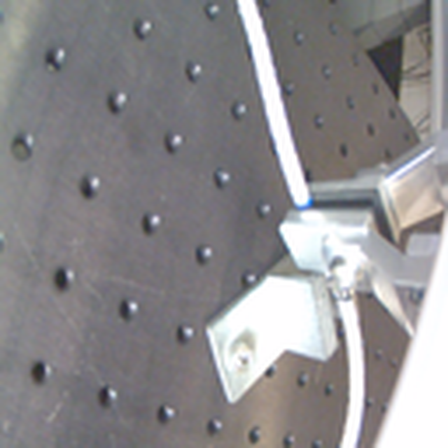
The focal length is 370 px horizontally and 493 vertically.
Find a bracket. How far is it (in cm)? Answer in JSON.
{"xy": [264, 337], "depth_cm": 15.6}
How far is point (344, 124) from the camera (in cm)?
20.0
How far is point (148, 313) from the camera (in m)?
0.128
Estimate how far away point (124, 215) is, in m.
0.123
